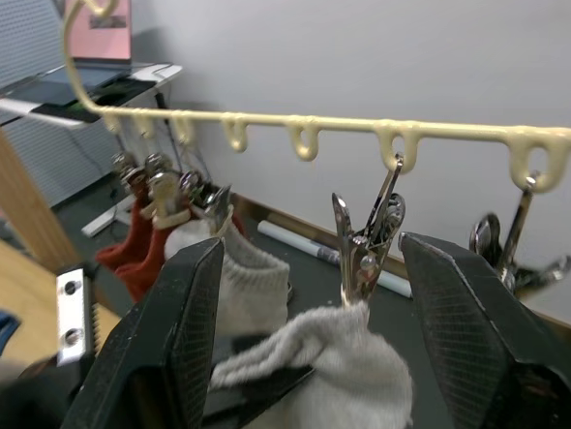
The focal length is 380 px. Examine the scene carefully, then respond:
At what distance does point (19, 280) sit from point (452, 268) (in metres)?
0.59

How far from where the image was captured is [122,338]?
6.5 cm

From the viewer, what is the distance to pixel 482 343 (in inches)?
2.62

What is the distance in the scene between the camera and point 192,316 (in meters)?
0.07

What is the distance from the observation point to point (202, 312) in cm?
7.8

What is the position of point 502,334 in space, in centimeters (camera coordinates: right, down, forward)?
(3.6, 2.0, 6.3)

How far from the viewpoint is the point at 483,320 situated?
2.62 inches

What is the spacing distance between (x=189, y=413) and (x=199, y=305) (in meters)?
0.02

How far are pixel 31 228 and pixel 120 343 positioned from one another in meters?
0.56

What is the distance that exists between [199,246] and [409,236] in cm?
5.6

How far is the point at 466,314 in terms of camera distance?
71 mm

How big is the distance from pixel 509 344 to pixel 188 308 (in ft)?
0.18

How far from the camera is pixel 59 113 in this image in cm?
93.0

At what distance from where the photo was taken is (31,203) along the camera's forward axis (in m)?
0.50

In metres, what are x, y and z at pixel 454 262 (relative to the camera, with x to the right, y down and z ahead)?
(0.035, 0.010, 0.079)

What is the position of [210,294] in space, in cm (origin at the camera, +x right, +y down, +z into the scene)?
(-1.7, 1.8, 8.5)

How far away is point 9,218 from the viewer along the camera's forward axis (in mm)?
490

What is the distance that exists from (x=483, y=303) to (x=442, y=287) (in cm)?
1.4
